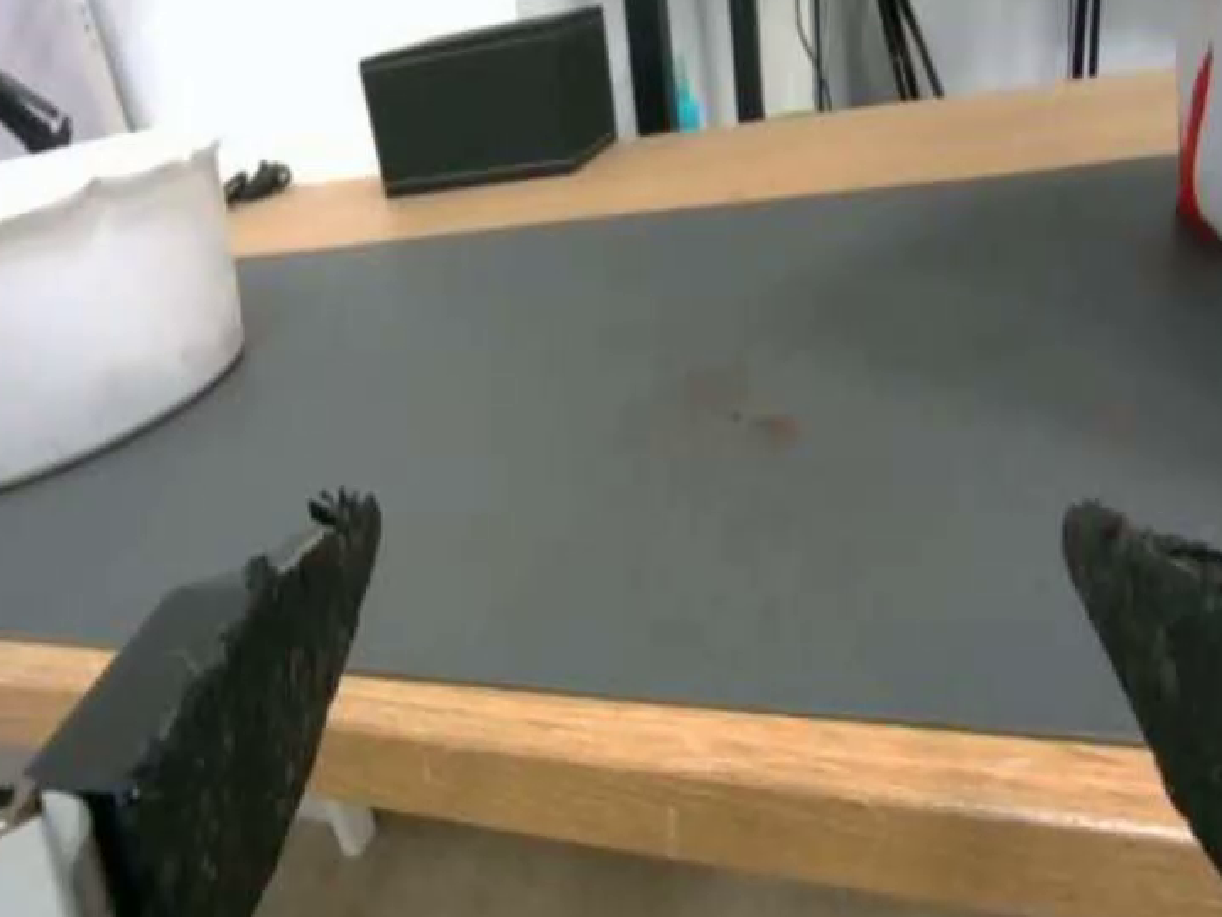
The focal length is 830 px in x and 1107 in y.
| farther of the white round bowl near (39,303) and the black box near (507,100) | the black box |
